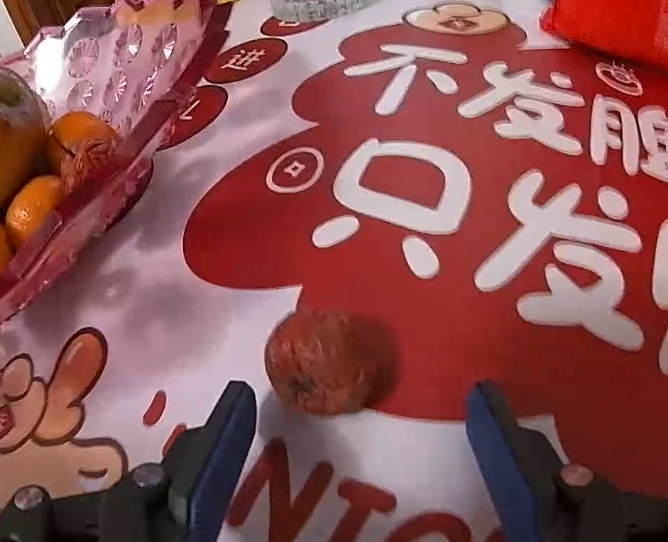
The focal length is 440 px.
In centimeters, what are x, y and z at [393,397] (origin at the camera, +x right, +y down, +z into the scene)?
(1.8, 3.9, 12.9)

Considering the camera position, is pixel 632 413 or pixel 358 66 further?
pixel 358 66

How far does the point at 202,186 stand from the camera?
0.646 feet

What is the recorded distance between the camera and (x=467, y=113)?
20.2cm

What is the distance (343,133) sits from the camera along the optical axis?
20.4 centimetres

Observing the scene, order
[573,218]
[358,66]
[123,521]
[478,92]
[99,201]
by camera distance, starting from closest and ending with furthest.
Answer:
1. [123,521]
2. [99,201]
3. [573,218]
4. [478,92]
5. [358,66]

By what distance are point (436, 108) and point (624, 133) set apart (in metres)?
0.10

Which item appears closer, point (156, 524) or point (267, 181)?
point (156, 524)

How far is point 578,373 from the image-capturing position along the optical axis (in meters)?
0.12

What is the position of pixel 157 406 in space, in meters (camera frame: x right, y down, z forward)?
(-0.062, 0.047, 0.137)

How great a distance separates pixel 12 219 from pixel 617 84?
0.33 m

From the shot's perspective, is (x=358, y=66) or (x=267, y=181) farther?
(x=358, y=66)

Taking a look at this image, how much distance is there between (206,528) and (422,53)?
0.27 meters

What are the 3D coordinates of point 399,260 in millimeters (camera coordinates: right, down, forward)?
(24, -4, 157)

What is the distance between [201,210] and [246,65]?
0.13 m

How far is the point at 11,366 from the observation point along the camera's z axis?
155 mm

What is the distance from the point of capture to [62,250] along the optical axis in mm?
110

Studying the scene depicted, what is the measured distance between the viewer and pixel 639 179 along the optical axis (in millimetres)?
165

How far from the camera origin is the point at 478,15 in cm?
27.4

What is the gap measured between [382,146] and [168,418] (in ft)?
0.48

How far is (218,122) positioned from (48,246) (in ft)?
0.50

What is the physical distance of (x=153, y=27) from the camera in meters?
0.21

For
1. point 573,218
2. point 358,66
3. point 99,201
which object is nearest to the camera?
point 99,201
